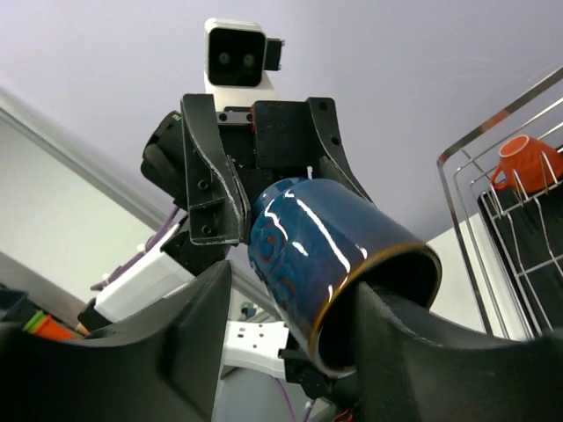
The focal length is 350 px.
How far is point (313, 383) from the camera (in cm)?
46.1
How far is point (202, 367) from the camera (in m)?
0.087
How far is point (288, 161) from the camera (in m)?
0.229
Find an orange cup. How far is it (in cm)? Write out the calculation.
Location: (522, 153)
Edge pixels: (524, 190), (532, 137)
Apparent size = sqrt((532 - 524)**2 + (190 - 137)**2) = 54 px
Real size ~ 6.5 cm
Distance = focal length * real size / apparent size = 350 * 6.5 / 54 = 42.1 cm
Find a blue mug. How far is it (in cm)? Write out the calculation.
Location: (321, 239)
Edge pixels: (277, 307), (385, 215)
Apparent size = sqrt((385 - 277)**2 + (307 - 215)**2) = 142 px
Real size ~ 5.8 cm
Distance = focal length * real size / apparent size = 350 * 5.8 / 142 = 14.3 cm
